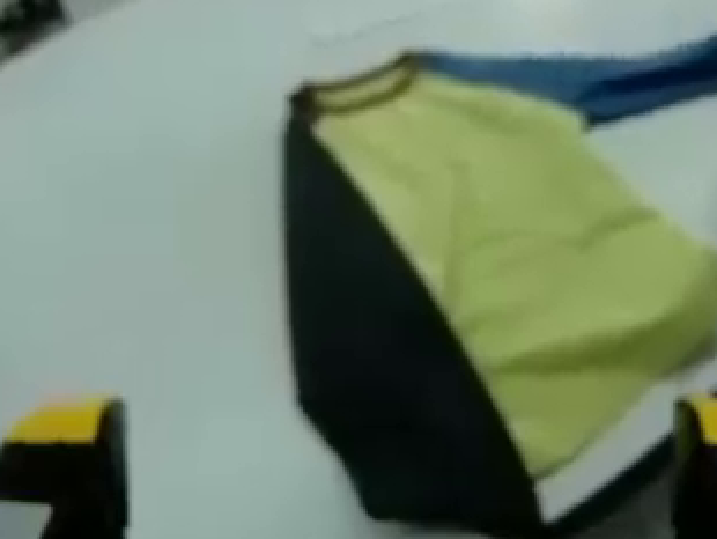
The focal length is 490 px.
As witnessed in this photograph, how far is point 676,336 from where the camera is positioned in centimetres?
25.9

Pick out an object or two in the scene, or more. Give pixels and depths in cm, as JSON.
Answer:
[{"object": "black side panel", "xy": [378, 352], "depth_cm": 29.2}, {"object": "white table", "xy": [100, 190], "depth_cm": 48.1}, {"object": "blue sleeve", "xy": [632, 79], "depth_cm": 44.0}]

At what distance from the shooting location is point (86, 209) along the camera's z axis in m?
0.47

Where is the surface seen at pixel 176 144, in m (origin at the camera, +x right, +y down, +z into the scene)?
(-0.201, -0.131, 0.505)

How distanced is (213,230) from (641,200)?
0.35 m

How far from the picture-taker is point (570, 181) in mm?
368

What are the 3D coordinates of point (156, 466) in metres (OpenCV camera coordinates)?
(-0.134, 0.132, 0.290)

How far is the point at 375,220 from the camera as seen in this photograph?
345 mm

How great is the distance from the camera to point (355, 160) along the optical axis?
42.6cm

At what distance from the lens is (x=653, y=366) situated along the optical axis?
0.26 meters

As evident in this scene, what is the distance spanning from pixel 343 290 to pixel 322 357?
0.05 meters

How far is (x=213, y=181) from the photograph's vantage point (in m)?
0.45

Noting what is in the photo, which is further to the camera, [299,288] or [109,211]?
[109,211]

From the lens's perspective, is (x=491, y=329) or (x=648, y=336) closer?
(x=648, y=336)

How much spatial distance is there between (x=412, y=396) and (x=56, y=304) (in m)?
0.33

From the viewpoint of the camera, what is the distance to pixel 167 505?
0.893ft

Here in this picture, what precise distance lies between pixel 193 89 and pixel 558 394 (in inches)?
21.39

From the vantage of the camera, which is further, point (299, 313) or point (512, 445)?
point (299, 313)
